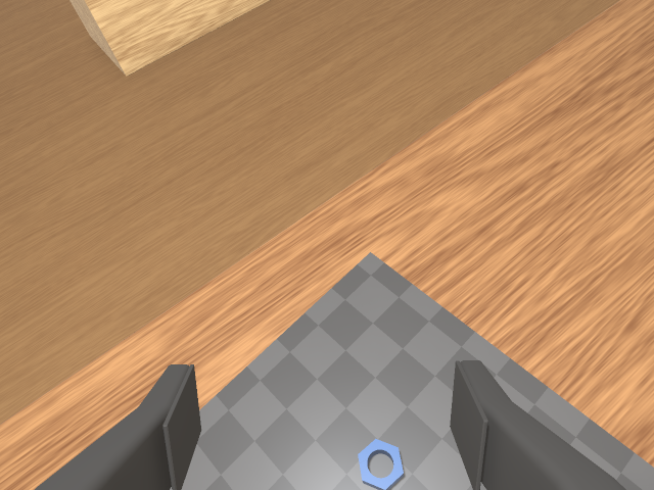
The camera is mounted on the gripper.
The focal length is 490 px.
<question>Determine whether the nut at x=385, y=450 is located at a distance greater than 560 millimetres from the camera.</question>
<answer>no</answer>
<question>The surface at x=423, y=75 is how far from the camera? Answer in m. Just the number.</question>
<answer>1.638</answer>
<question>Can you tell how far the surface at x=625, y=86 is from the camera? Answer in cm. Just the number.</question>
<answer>59.0</answer>
